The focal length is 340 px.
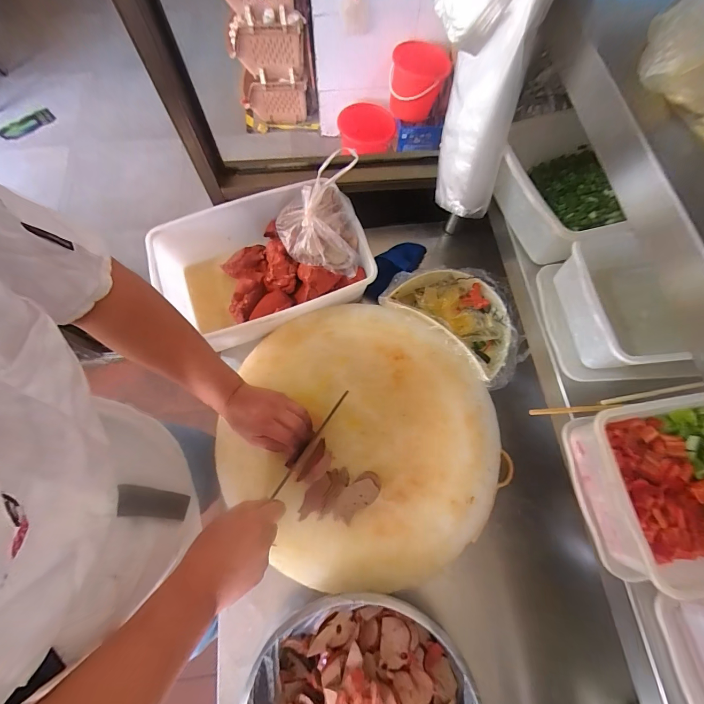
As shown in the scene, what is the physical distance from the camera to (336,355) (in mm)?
627

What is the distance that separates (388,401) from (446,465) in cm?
14.0

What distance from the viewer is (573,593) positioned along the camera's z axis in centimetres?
56.3

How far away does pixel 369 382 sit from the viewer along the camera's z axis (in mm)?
611

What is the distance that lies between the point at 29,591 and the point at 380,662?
0.425 m

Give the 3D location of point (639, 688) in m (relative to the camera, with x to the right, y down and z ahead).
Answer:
(0.412, 0.481, 0.490)

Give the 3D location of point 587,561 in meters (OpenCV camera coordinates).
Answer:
(0.395, 0.351, 0.574)

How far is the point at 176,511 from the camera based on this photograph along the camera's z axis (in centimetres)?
45.1

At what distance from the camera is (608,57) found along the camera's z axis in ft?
2.157

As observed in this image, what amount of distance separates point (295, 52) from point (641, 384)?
222.3cm

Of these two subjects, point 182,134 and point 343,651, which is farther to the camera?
point 182,134

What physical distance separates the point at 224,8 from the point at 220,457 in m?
2.128

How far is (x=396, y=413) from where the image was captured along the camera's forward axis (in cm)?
59.4

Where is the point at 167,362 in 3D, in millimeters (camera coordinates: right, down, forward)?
(-255, 15, 473)

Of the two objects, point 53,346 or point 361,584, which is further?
point 361,584

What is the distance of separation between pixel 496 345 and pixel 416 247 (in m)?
0.278

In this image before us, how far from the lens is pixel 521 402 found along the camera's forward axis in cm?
66.3

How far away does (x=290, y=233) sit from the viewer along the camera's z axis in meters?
0.674

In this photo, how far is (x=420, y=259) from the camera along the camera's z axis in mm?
754

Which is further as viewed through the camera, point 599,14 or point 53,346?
point 599,14

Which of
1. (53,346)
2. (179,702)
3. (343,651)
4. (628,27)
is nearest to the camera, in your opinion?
(53,346)

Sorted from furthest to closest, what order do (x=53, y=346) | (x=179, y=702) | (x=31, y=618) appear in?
(x=179, y=702) > (x=53, y=346) > (x=31, y=618)

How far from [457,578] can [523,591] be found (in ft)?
0.358
